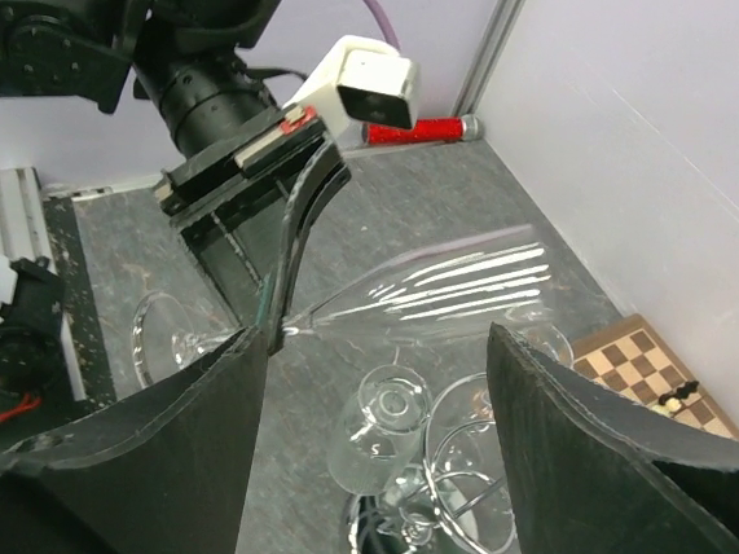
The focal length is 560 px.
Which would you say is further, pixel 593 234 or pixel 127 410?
pixel 593 234

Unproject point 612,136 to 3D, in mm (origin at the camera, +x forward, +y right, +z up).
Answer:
(808, 358, 206)

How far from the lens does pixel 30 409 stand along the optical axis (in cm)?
56.6

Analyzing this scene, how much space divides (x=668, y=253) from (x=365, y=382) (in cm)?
56.5

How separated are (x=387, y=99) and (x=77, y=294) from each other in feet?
1.772

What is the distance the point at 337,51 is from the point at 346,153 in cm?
65.4

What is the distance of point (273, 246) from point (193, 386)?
211mm

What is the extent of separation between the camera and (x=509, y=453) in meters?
0.123

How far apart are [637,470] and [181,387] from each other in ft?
0.242

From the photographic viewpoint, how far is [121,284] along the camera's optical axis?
68.9 centimetres

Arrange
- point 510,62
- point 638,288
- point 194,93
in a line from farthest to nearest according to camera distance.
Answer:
point 510,62 → point 638,288 → point 194,93

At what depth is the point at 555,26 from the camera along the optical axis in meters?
0.846

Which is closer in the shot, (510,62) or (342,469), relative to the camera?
(342,469)

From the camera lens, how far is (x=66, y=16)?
283 mm

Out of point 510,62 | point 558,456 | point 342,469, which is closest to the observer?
point 558,456

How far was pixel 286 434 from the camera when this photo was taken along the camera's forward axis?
622mm

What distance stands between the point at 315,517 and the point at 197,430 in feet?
1.742

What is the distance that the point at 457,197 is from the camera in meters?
0.929

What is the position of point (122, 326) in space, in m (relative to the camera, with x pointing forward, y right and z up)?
(0.655, -0.287, -0.058)

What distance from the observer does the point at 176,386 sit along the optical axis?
0.328 feet

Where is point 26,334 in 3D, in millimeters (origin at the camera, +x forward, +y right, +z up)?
(498, -303, -51)

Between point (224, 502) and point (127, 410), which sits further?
point (224, 502)

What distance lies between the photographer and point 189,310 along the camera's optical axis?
0.689 metres
